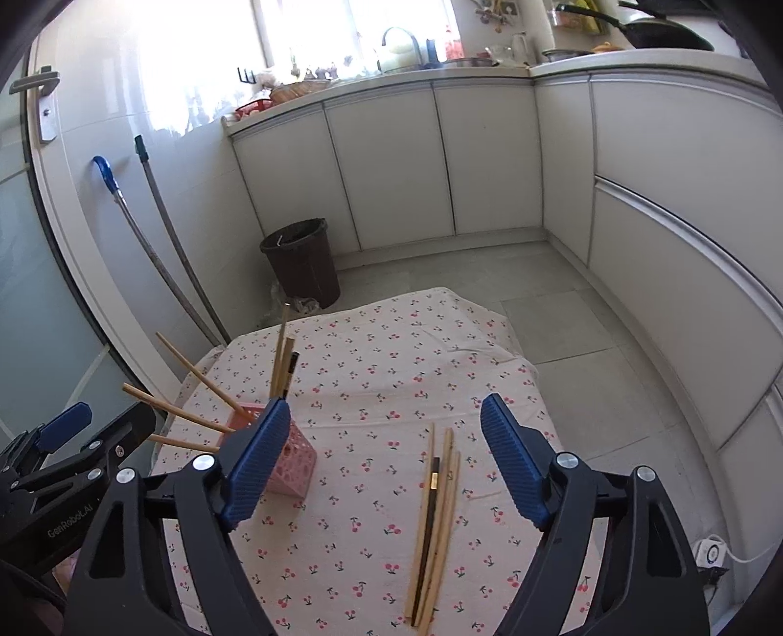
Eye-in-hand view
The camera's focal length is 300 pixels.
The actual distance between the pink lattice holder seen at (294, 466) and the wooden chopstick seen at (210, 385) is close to 0.133 metres.
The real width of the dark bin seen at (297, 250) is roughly 0.220 metres.
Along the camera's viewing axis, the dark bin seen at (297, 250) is 0.963 metres out.
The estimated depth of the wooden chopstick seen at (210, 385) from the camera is 0.294 metres.
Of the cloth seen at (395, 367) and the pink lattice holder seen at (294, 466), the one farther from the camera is the cloth.
